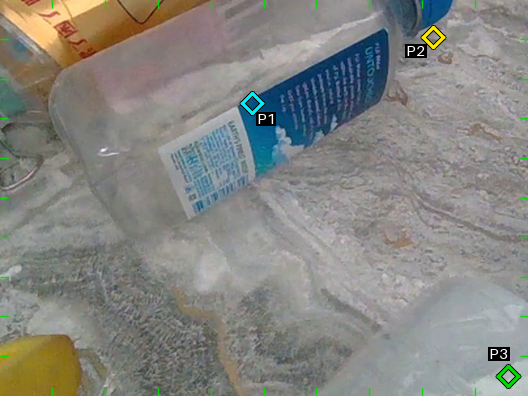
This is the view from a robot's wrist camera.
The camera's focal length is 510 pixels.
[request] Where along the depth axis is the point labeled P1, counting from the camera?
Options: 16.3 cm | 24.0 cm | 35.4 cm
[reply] 16.3 cm
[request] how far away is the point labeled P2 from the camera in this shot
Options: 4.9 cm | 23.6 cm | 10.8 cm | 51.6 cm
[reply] 23.6 cm
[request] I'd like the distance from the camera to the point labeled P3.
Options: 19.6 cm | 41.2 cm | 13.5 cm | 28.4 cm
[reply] 13.5 cm
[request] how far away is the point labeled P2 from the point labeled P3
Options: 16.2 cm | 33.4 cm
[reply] 16.2 cm
